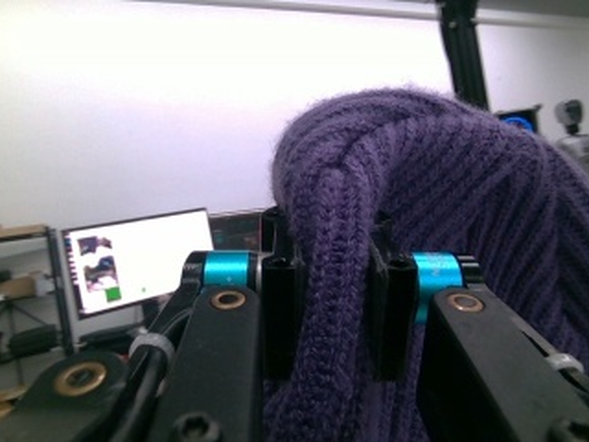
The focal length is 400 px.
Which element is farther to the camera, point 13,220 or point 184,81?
point 184,81

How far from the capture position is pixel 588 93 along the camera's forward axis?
450.0 centimetres

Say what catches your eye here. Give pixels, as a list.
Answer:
- knit [462,212]

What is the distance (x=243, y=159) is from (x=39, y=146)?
4.855 ft

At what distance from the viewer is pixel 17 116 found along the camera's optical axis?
270.8cm

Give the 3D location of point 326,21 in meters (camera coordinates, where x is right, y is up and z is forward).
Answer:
(0.288, 1.800, 3.597)

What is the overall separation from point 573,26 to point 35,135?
5.432m

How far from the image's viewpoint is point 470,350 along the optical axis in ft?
0.196

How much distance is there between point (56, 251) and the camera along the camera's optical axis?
2658 millimetres

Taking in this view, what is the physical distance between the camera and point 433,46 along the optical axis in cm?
404.9

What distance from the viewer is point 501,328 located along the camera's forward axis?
6.5 cm

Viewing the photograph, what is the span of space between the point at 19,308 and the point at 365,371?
3331mm

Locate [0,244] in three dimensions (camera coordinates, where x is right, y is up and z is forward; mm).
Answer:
(-2039, -160, 2701)

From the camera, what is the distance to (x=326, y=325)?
81mm

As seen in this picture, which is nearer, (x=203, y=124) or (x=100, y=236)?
(x=100, y=236)

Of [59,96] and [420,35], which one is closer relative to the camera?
[59,96]

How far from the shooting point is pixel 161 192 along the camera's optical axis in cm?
304.0

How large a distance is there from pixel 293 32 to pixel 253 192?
1.455 metres
